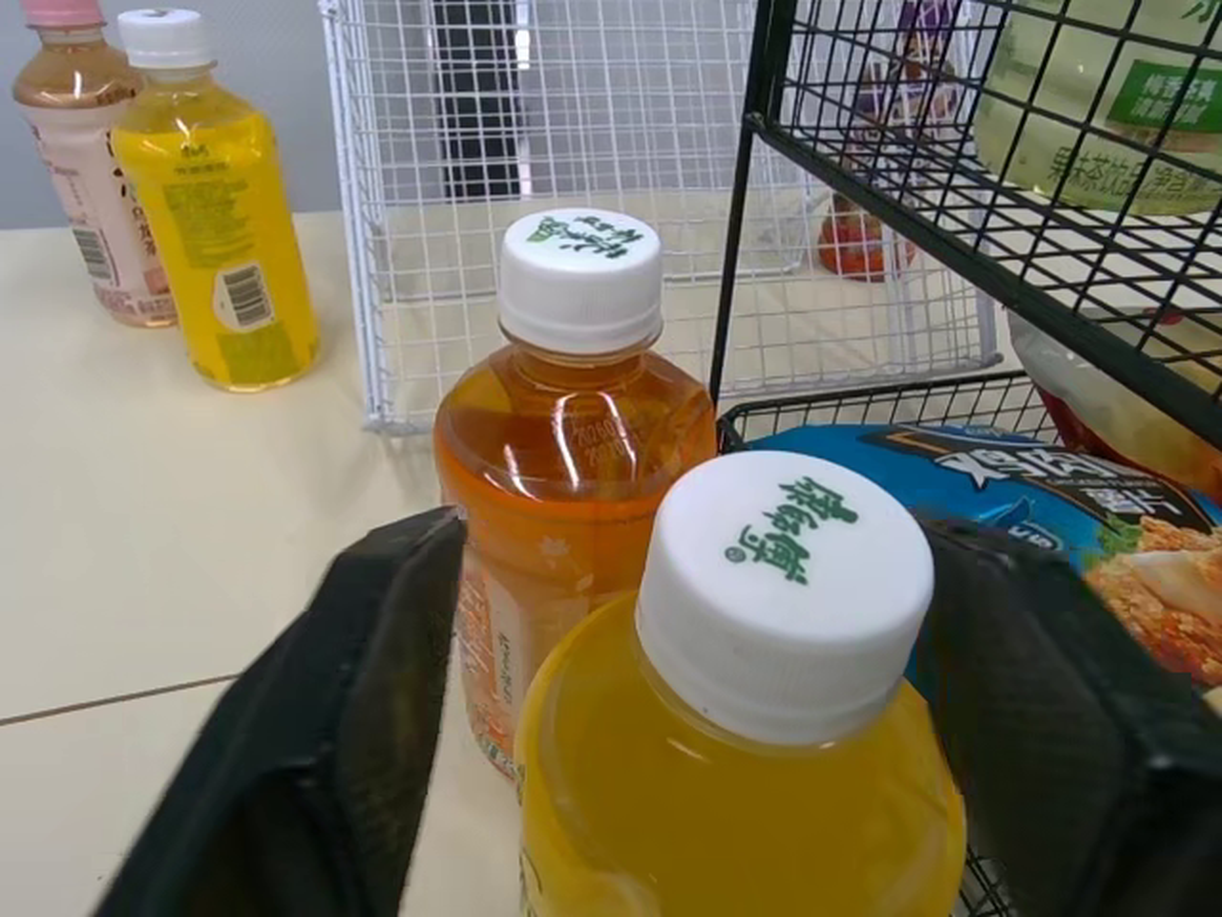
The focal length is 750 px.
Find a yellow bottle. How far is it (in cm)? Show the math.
Position in the image: (193, 148)
Opposite edges: (147, 218), (280, 170)
Span in the image = sqrt((280 - 147)**2 + (218 - 170)**2) = 141 px
Real span ~ 5.8 cm
Distance = focal length * real span / span in the image = 750 * 5.8 / 141 = 30.9 cm
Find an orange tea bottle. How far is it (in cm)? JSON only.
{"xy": [566, 434], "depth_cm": 14.6}
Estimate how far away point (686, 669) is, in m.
0.073
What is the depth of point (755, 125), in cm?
21.0
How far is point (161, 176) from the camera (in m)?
0.300
